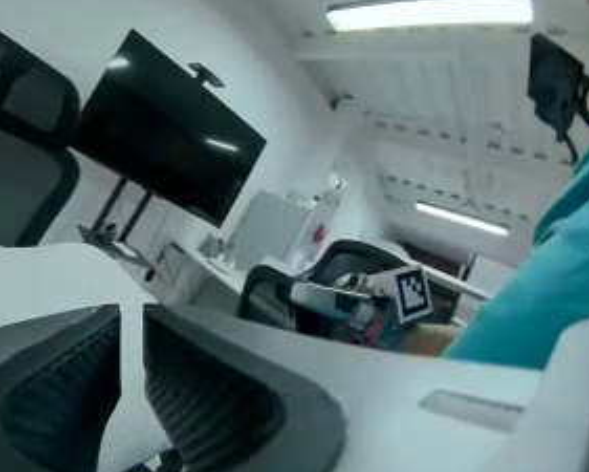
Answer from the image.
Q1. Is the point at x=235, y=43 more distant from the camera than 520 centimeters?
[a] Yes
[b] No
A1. b

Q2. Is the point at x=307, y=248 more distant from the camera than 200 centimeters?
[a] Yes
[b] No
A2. a

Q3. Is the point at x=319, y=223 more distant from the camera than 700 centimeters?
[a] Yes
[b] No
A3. b

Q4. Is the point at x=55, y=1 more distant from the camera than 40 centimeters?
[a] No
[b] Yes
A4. b

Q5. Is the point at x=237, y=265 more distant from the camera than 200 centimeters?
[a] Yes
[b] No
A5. a

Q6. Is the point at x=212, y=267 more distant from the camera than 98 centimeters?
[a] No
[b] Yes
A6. b

